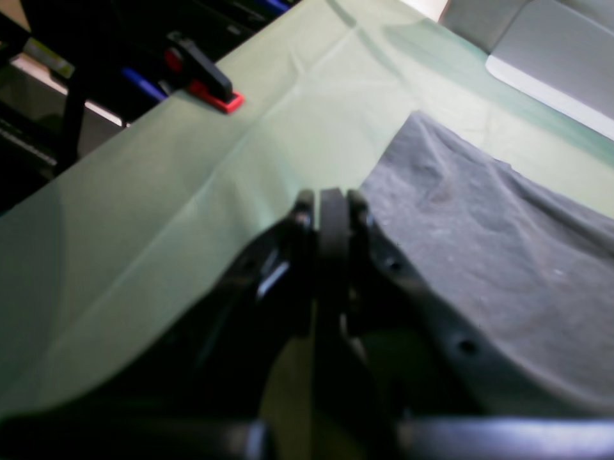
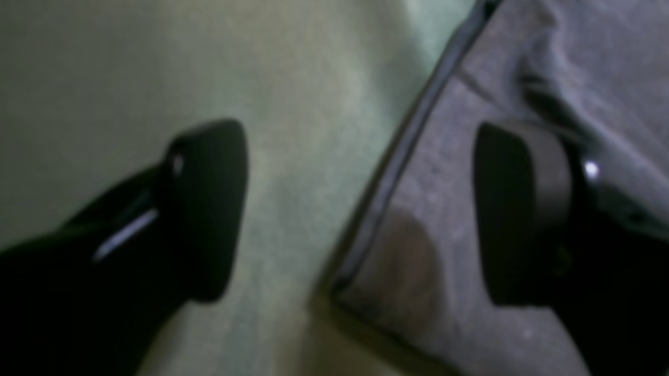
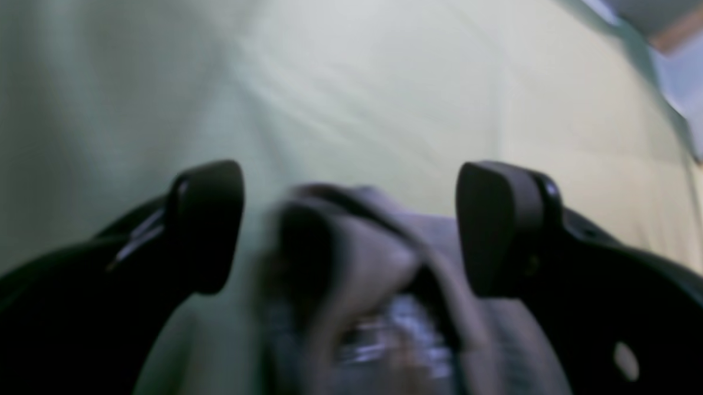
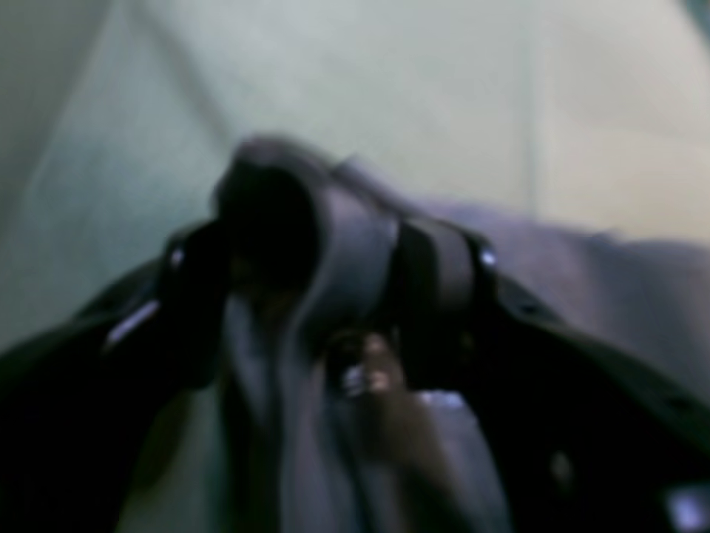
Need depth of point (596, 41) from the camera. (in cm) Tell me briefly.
34.7 centimeters, roughly.
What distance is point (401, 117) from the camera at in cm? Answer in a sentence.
I'd say 21.8 centimeters.
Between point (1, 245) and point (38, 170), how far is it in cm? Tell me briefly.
roughly 2.8 centimeters
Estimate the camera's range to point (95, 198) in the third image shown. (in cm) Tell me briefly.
15.0 centimeters, roughly.
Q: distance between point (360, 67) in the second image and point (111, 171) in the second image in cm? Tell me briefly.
9.6 centimeters
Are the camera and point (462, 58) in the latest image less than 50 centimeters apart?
Yes.
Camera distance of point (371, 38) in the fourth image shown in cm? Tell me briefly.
22.4 centimeters, roughly.
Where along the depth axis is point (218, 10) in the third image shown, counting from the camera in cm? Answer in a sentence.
That's 22.0 centimeters.
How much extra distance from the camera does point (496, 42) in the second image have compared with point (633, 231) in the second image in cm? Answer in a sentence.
Depth difference is 11.0 centimeters.
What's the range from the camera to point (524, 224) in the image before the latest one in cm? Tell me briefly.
7.1 centimeters, roughly.
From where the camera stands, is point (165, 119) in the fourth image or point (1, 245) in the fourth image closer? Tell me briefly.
Should be point (1, 245) in the fourth image.
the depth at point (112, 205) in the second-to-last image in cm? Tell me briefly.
Roughly 15.2 centimeters from the viewpoint.
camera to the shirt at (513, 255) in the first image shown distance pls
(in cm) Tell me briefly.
About 35.6 centimeters from the camera.
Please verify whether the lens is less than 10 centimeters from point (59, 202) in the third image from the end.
No.
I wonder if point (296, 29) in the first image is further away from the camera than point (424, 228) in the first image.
Yes.
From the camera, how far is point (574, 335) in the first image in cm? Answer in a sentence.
It's about 31.6 centimeters away.
